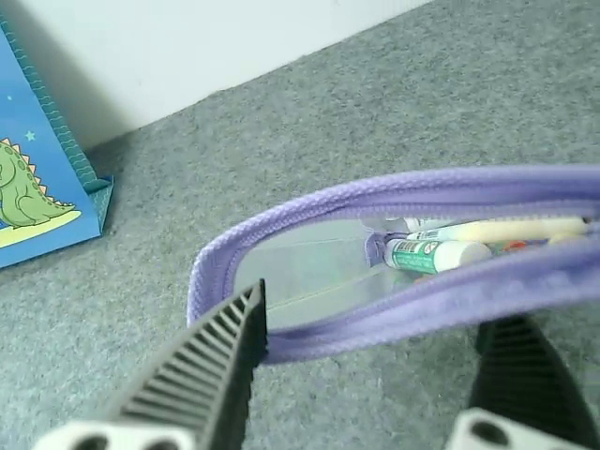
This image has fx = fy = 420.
Please tell me whether point x=13, y=68 or point x=339, y=26 is farther from the camera. Point x=339, y=26
Estimate how far from the lens point x=118, y=78 is. Approximately 45.4 cm
the depth at point x=7, y=68? Approximately 36.5 cm
